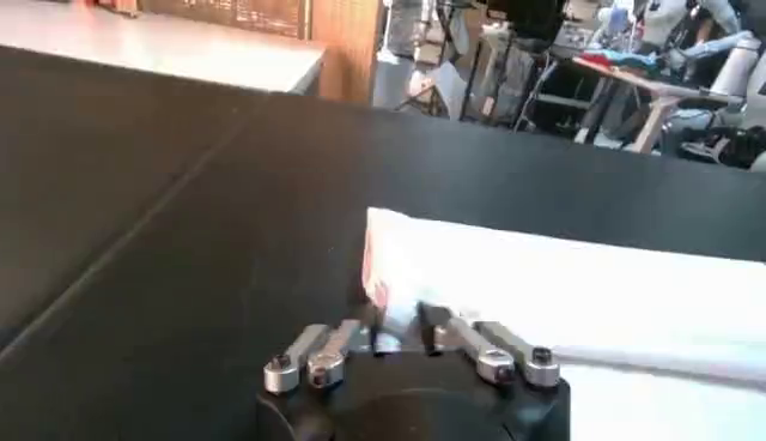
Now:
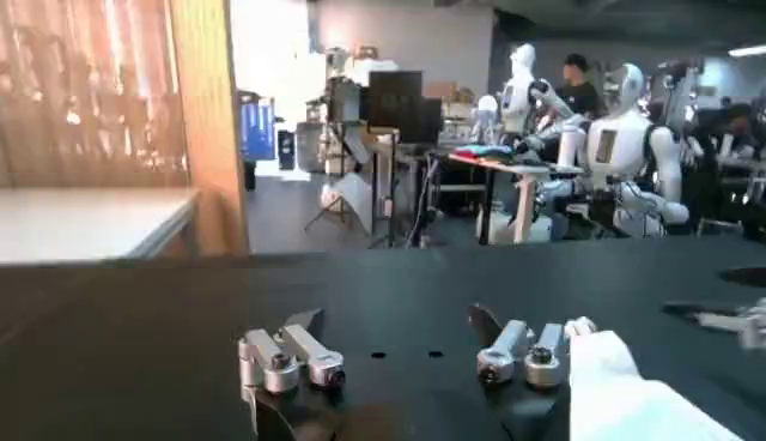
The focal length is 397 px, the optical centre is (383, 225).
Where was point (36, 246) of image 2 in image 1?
[205, 68]
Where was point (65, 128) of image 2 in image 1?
out of view
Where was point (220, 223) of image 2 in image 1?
[341, 81]
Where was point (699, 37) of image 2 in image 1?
out of view
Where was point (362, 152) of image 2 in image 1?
[463, 41]
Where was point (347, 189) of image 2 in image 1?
[442, 80]
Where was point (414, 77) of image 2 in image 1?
out of view
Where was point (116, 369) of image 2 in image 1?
[333, 188]
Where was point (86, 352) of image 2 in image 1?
[299, 168]
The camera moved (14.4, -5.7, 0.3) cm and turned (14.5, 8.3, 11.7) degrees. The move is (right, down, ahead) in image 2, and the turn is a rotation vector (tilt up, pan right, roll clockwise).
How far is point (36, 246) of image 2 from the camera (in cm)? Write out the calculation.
Same point in image 1: (205, 68)
Lens distortion: small
Corrected for the turn = (205, 68) rotated by (-14.5, -8.3, -11.7) degrees = (124, 212)
Parallax in x = 124 − 36 = 88 px
Pixels from centre = 124 − 383 = -259 px
Depth = (focal length × move right − pixels from centre × move ahead) / parallax = (397 × 14.4 − (-259) × 0.3) / 88 = (5716.8 − (-77.7)) / 88 = 5794.5 / 88 = 65.8 cm
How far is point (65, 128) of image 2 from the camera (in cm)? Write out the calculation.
Same point in image 1: out of view, so can't triangulate
Depth ≈ 118.1 cm
